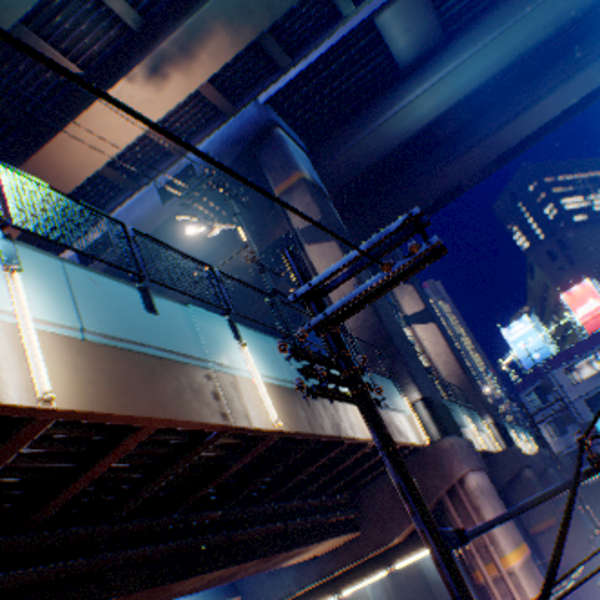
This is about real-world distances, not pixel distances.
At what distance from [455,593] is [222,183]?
15.5 metres

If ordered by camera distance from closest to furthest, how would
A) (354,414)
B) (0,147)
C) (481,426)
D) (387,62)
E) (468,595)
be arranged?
1. (468,595)
2. (354,414)
3. (0,147)
4. (387,62)
5. (481,426)

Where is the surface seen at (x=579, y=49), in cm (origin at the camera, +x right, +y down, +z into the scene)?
(1523, -1345, 3147)

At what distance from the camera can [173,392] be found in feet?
29.2

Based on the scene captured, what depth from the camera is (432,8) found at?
2571 cm

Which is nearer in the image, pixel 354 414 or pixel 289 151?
pixel 354 414

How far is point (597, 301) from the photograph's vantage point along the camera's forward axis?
47659 millimetres

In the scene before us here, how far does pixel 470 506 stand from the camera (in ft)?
60.0

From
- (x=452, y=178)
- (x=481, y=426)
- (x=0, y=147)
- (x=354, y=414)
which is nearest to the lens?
(x=354, y=414)

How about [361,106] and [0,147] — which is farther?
[361,106]

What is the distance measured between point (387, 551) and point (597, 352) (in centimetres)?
3494

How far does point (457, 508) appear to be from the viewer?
18602 millimetres

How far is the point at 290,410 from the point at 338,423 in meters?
2.20

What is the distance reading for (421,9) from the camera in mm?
25594

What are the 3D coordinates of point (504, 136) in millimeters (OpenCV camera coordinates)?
(11924, -9298, 33453)

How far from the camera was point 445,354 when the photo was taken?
113 ft

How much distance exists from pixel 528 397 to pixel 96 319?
160 ft

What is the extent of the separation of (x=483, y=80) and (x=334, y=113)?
24.5ft

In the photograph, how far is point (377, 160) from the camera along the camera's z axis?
30598 mm

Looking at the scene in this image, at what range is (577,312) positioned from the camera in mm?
48136

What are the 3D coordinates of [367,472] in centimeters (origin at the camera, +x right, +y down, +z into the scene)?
(232, 589, 1917)

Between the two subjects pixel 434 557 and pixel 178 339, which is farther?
pixel 178 339

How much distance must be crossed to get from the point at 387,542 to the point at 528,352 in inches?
1383
